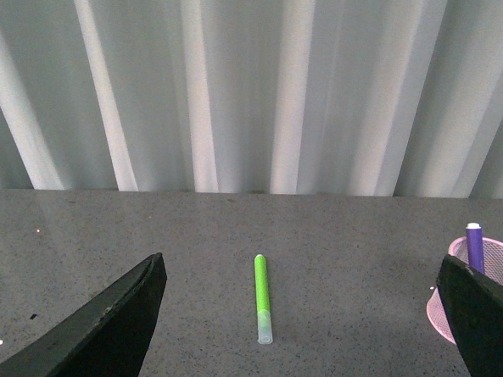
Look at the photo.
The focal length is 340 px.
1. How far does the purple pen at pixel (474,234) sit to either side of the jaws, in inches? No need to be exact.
9 in to the right
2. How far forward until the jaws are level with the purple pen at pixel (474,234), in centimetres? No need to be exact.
23 cm
